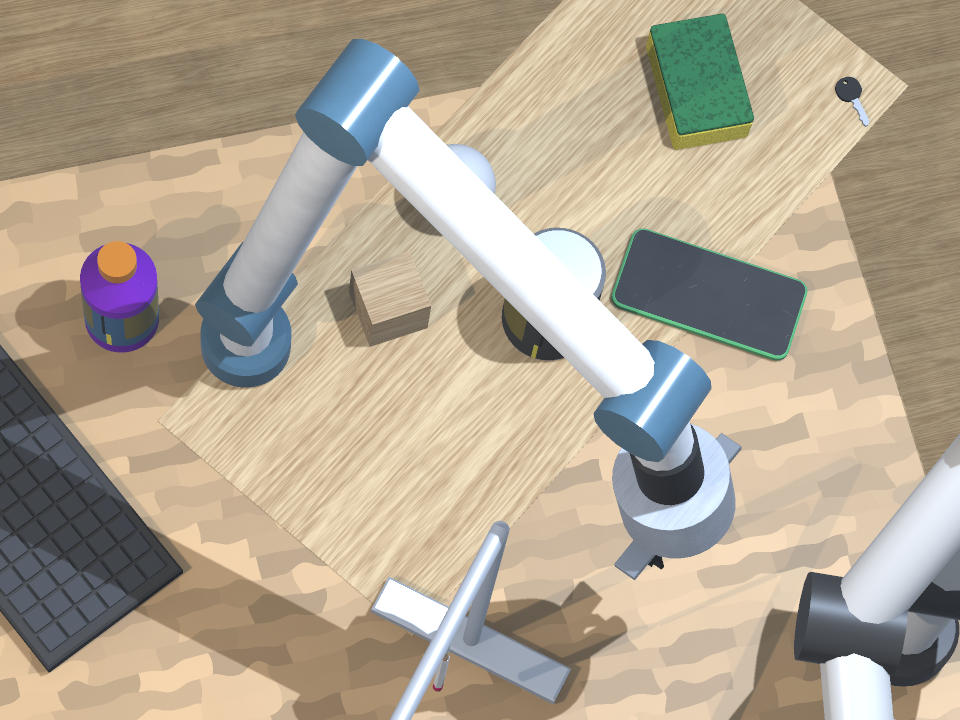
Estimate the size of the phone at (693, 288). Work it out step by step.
Real span ≈ 15.0 cm
Opposite edges: (622, 265), (797, 323)
Span in the image = sqrt((797 - 622)^2 + (323 - 265)^2) = 184 px
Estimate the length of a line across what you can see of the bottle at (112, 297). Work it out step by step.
Real span ≈ 5.9 cm
Opposite edges: (82, 300), (157, 293)
Span in the image = sqrt((157 - 82)^2 + (300 - 293)^2) = 75 px
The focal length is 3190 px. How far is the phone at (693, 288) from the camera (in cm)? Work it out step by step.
Distance from the camera = focal length * real span / span in the image = 3190 * 15.0 / 184 = 260.1 cm
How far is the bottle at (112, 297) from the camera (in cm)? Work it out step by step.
Distance from the camera = focal length * real span / span in the image = 3190 * 5.9 / 75 = 250.9 cm
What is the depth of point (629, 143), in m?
2.660
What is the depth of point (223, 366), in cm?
253.0
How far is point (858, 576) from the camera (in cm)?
222.6
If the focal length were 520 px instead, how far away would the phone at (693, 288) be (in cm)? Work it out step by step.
Distance from the camera = focal length * real span / span in the image = 520 * 15.0 / 184 = 42.4 cm
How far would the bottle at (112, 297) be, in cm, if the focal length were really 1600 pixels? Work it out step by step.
Distance from the camera = focal length * real span / span in the image = 1600 * 5.9 / 75 = 125.9 cm
